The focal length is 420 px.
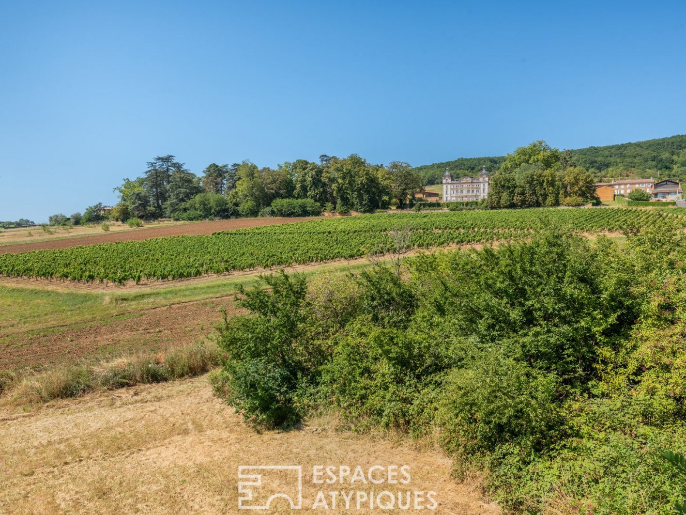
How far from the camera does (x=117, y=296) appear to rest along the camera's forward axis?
85.9 ft

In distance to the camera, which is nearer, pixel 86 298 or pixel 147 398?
pixel 147 398

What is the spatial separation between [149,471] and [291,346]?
5.28 metres

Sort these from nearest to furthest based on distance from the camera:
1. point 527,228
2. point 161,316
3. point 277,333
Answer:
point 277,333, point 161,316, point 527,228

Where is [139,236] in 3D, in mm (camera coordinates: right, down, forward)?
(-31237, -3217, 63495)

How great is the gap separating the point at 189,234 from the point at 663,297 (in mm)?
62103

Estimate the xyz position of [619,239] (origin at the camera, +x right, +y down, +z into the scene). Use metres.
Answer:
(26.34, -1.72, 40.01)

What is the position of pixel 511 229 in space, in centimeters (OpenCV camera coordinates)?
(2109, -347, 5237)

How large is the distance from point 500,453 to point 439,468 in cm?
131

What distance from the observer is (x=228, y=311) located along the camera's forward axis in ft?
74.9

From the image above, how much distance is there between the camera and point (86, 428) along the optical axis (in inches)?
441

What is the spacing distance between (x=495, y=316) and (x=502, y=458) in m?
3.79

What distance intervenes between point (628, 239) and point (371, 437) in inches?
362

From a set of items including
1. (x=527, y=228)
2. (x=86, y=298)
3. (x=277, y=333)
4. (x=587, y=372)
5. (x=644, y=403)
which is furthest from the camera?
(x=527, y=228)

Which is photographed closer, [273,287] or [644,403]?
[644,403]

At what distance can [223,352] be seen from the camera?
47.1 feet

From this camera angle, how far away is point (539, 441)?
8.12 meters

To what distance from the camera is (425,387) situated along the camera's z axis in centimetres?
1043

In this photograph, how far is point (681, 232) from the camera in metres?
11.2

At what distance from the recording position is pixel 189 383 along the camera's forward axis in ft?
47.1

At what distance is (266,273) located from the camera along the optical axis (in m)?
33.0

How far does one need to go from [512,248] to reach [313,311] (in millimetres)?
6686
